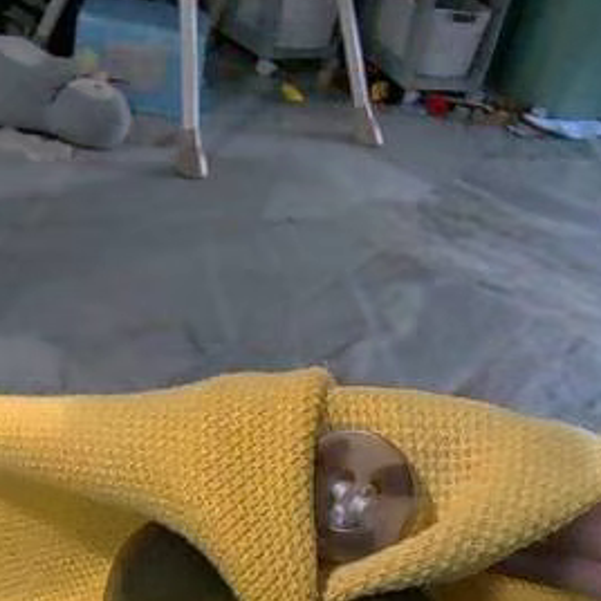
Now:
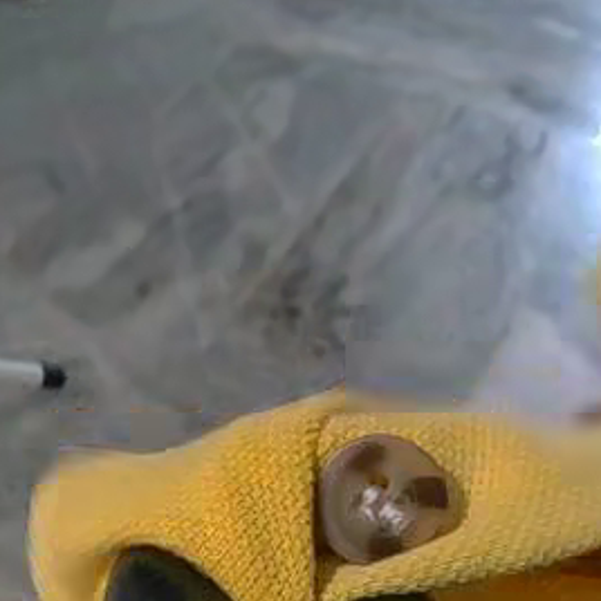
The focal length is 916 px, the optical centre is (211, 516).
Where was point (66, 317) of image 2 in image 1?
hidden
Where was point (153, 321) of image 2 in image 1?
hidden
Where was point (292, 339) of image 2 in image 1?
hidden
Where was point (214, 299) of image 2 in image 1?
hidden
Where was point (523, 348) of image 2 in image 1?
out of view
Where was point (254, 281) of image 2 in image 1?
hidden
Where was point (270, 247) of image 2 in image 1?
hidden
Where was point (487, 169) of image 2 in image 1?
out of view
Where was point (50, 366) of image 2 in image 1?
hidden
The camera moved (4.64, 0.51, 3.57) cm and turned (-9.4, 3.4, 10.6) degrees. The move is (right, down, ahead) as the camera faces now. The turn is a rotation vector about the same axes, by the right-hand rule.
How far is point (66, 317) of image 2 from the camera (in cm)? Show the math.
Same point in image 1: hidden, so can't triangulate
Estimated depth ≈ 110.6 cm
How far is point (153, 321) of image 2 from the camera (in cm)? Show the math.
Same point in image 1: hidden, so can't triangulate
Estimated depth ≈ 111.8 cm
